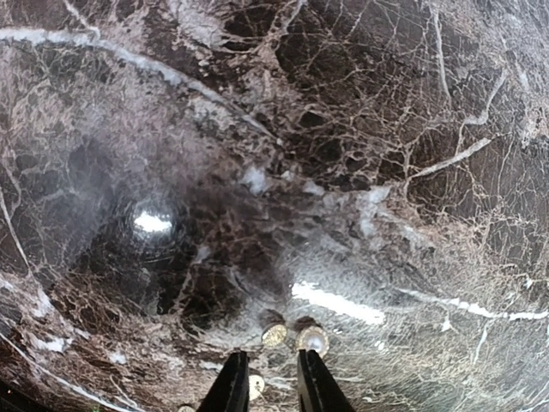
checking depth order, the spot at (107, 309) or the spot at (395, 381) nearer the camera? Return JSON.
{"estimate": "spot at (107, 309)"}
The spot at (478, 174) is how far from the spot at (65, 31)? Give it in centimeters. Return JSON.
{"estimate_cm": 17.0}
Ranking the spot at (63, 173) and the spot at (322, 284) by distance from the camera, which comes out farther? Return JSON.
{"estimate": "spot at (322, 284)"}
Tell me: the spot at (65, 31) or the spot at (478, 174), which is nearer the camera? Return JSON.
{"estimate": "spot at (65, 31)"}
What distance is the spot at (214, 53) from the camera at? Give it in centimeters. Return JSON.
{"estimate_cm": 8.2}
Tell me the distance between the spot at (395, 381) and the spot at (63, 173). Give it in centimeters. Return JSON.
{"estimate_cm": 18.8}
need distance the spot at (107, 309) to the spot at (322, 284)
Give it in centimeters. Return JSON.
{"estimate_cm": 8.9}
